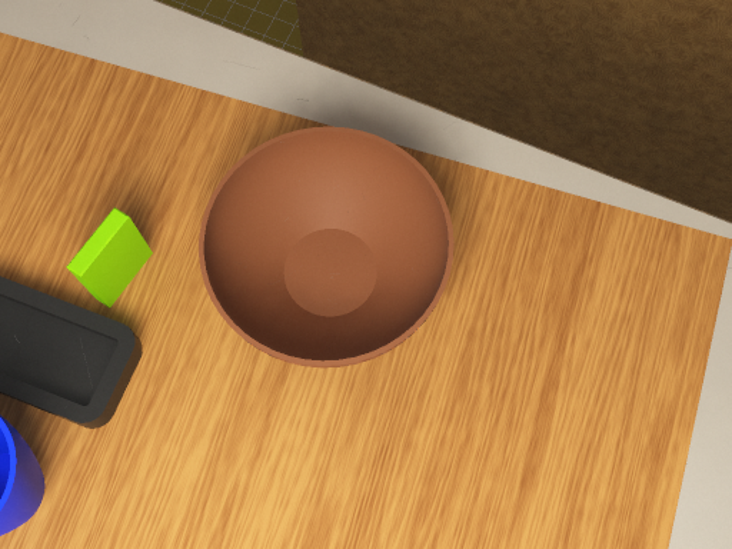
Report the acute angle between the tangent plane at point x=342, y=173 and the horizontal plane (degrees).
50
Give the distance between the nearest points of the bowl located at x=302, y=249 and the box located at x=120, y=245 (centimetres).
3.3
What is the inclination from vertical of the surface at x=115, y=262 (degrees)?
0
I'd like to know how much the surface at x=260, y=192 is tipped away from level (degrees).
54
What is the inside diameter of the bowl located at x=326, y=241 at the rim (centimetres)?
11.3
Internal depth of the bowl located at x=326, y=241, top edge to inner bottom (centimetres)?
4.4
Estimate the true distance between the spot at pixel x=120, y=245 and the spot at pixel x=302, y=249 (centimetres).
9.1
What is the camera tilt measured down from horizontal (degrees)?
71
